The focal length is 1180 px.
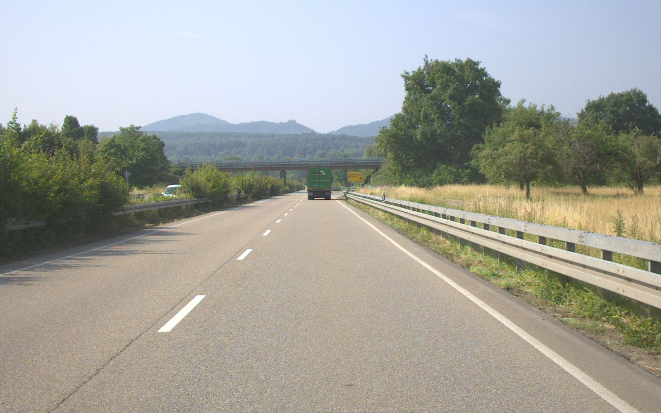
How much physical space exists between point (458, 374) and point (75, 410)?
3.22 metres

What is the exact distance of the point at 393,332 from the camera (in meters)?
12.2

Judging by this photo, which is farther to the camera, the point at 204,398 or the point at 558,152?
the point at 558,152

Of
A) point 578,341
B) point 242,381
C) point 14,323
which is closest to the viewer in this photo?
point 242,381

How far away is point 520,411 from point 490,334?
4.14 metres

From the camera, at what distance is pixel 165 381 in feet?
29.7

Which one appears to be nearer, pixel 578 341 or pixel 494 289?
pixel 578 341

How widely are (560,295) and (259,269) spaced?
21.5ft

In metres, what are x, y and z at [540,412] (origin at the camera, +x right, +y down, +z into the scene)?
(1.44, 1.41, 7.99)

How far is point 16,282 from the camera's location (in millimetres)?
18049

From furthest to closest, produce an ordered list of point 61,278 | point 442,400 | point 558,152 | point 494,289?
point 558,152, point 61,278, point 494,289, point 442,400

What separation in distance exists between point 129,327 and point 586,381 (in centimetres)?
521

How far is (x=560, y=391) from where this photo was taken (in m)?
8.83

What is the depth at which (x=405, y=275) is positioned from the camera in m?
19.9

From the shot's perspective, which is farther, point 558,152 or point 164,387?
point 558,152

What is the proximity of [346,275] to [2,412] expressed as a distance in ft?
39.3

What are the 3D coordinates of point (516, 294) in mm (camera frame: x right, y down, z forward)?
(2641, 1287, 16562)

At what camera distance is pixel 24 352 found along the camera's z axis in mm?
10612

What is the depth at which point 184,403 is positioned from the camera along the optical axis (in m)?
8.13

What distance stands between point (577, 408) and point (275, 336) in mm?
4336

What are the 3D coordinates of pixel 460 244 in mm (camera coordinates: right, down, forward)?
(3323, 1055, 29734)

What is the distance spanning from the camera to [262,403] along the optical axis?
8.30 m

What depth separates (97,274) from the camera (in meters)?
19.5
